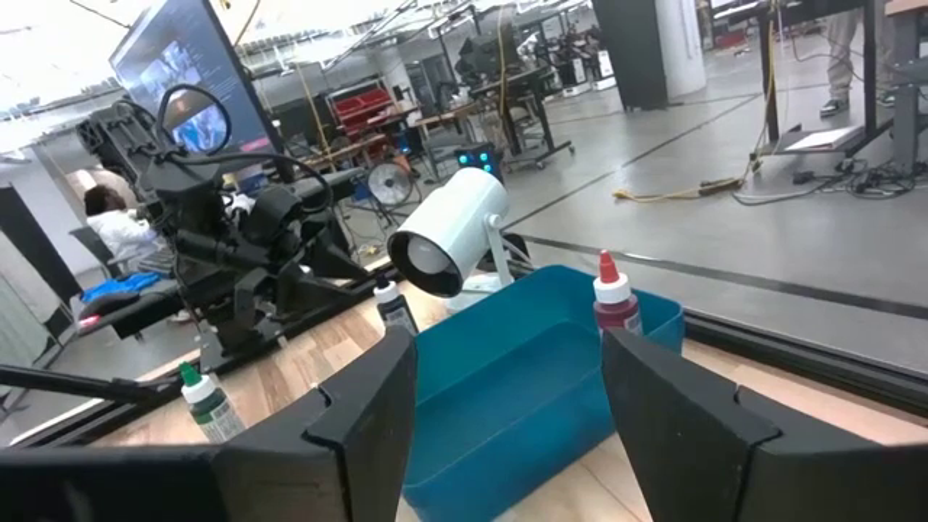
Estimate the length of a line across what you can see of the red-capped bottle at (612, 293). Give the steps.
Actual span ≈ 2.8 cm
Opposite edges: (596, 296), (632, 291)
Apparent span = √((632 − 596)² + (296 − 291)²) = 36 px
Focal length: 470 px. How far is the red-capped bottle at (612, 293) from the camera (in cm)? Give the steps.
Distance from the camera = focal length × actual span / apparent span = 470 × 2.8 / 36 = 36.6 cm
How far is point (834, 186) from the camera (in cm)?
262.3
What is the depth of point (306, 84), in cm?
436.0
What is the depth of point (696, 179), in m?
3.39
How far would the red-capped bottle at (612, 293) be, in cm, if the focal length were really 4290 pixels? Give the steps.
Distance from the camera = focal length × actual span / apparent span = 4290 × 2.8 / 36 = 333.7 cm
